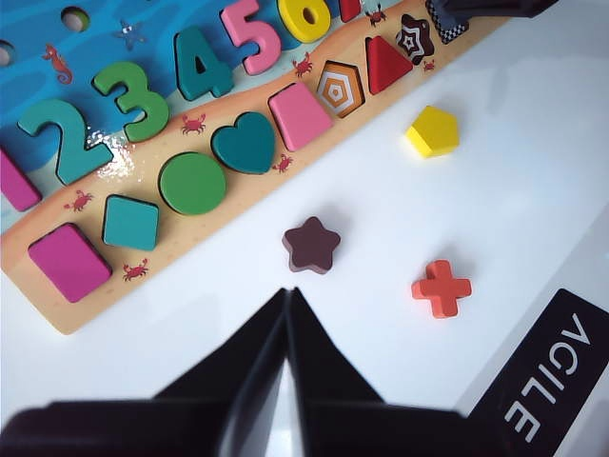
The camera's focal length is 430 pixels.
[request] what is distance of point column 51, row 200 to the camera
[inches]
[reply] 9 inches
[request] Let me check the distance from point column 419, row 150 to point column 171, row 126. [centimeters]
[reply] 16 centimeters
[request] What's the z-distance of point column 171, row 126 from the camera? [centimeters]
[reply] 25 centimeters
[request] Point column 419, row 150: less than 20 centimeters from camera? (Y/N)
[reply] N
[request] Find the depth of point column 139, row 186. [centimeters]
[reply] 24 centimeters
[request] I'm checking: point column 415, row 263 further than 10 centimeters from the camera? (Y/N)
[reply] Y
